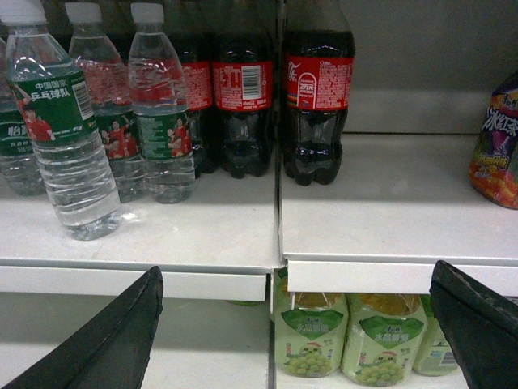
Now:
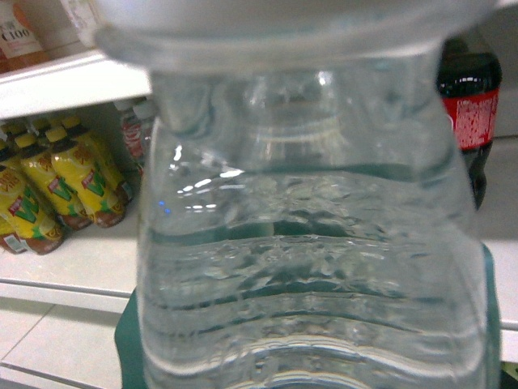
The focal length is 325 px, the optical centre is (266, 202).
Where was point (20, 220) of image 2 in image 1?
out of view
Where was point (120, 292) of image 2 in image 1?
out of view
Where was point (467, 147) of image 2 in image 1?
[327, 108]
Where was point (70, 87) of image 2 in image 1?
out of view
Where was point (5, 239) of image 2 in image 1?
out of view
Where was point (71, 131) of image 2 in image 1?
out of view
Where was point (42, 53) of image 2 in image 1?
out of view
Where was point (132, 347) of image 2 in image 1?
out of view
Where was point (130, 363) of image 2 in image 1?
on the gripper
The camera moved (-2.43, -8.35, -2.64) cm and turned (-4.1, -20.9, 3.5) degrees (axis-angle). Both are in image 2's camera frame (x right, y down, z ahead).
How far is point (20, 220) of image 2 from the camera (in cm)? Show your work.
In image 1: out of view, so can't triangulate
Depth by eye ≈ 57.5 cm
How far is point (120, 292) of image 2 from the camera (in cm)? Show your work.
In image 1: out of view, so can't triangulate
Depth by eye ≈ 48.2 cm
